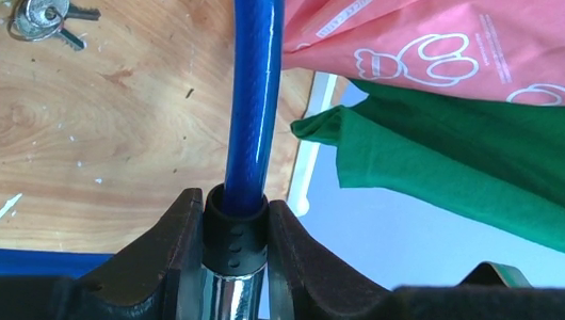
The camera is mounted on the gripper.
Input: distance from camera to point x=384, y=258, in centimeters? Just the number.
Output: 76.2
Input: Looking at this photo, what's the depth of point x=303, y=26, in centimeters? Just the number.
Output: 28.4
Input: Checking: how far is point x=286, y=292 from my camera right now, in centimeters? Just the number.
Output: 8.8
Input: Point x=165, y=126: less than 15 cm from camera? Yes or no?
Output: no
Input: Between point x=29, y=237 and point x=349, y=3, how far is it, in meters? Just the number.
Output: 0.225
